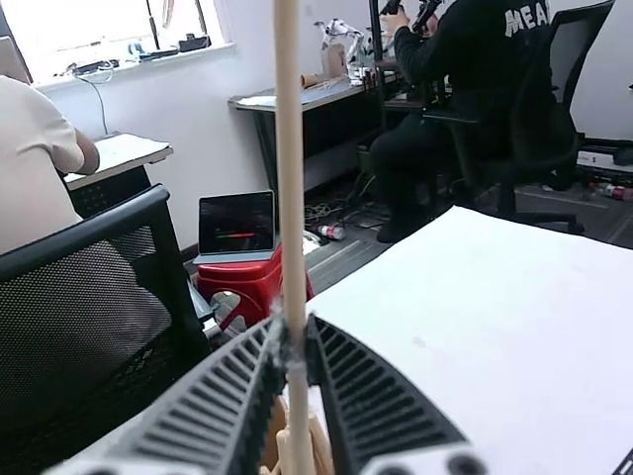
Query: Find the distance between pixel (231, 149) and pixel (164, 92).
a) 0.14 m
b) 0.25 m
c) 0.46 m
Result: c
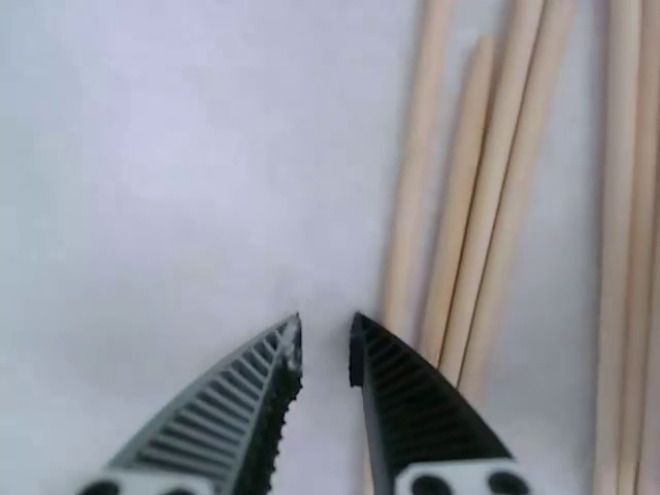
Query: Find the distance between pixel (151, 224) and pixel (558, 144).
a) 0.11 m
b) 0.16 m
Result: a
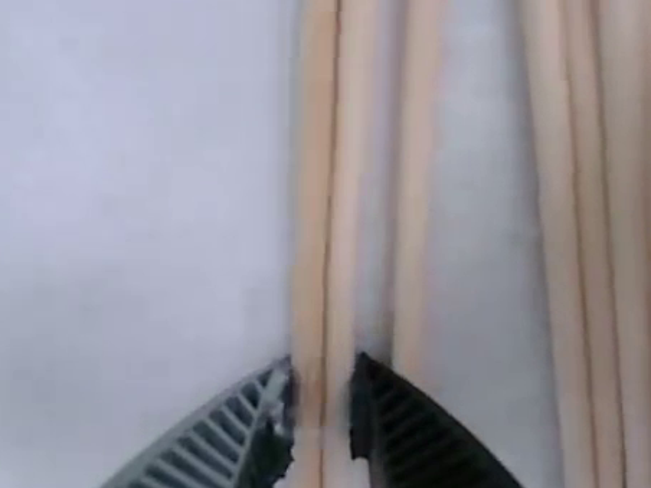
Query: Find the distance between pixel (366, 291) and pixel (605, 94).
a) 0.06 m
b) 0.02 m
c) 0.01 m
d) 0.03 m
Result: a
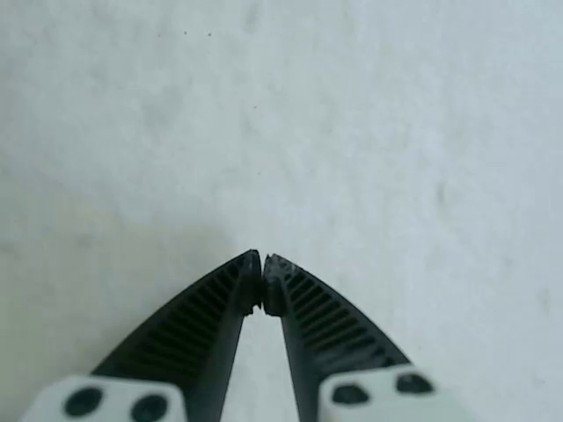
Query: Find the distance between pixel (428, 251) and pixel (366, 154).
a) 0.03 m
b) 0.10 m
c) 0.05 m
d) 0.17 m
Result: c
